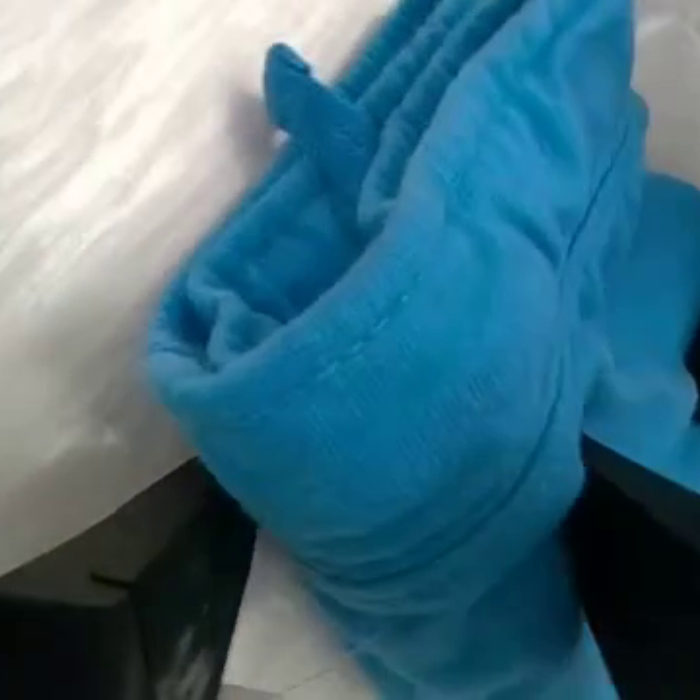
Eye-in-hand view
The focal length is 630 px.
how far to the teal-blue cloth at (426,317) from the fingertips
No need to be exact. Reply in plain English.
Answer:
Straight-line range from the fingertips to the teal-blue cloth at (426,317): 4 centimetres.
